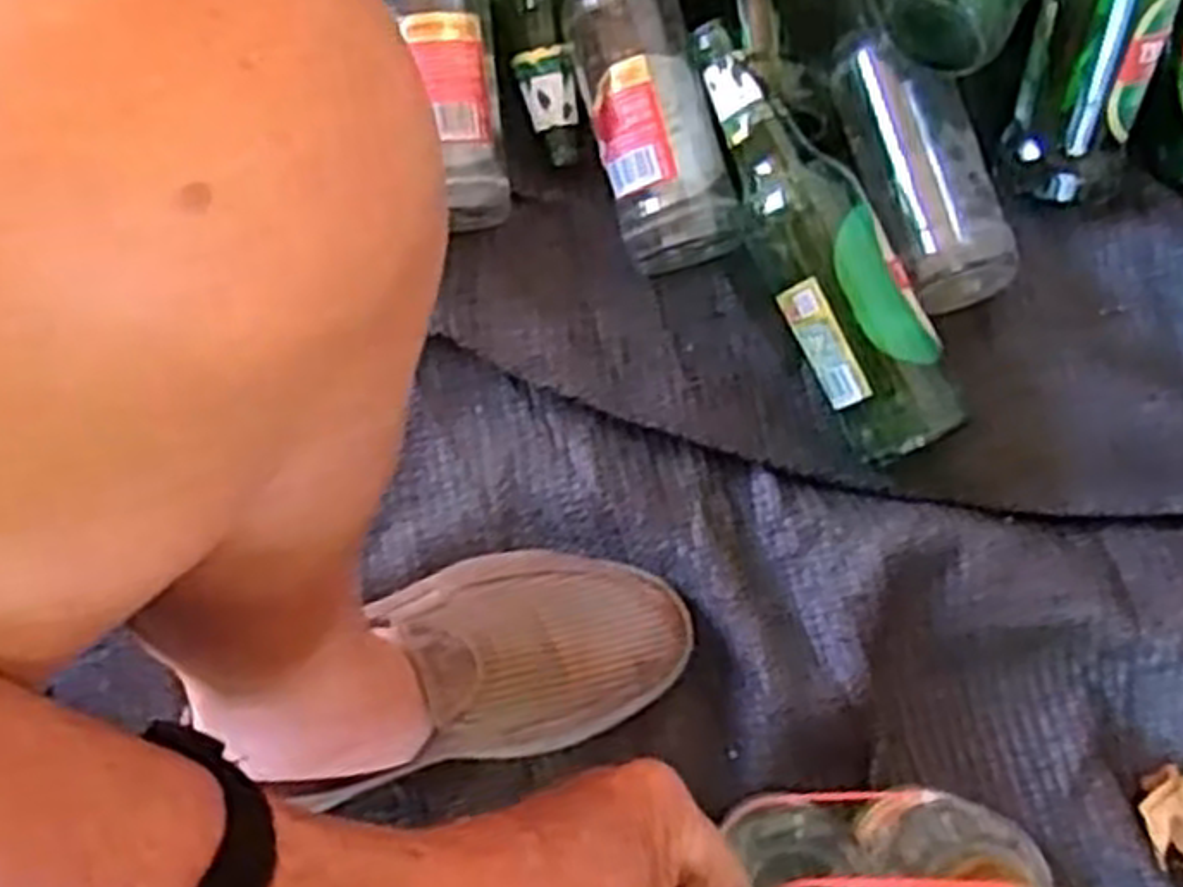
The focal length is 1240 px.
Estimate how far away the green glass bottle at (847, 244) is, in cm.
71.0
